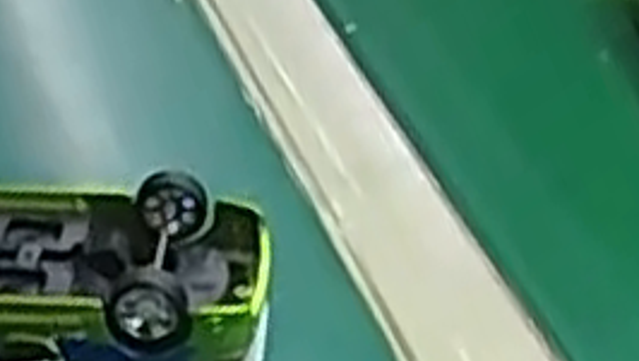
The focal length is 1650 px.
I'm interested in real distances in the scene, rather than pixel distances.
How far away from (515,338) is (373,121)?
0.106 metres

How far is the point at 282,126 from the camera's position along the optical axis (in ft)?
1.808

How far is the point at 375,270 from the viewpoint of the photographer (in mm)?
495

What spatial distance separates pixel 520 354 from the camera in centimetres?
45.1

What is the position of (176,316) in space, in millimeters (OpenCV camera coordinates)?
(-36, 34, 416)

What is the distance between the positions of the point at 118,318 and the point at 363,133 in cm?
14.5

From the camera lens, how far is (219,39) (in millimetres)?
592

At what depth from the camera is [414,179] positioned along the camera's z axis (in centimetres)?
51.4

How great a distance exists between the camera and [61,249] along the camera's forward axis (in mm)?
431

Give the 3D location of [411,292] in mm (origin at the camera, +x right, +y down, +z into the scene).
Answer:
(27, 33, 484)

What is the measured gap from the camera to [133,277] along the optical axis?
0.410 m

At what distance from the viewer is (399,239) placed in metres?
0.502

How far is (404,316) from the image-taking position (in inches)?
18.76

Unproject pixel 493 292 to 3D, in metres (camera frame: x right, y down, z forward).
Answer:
(0.050, 0.032, 0.474)

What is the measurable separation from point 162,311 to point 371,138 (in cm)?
13.6
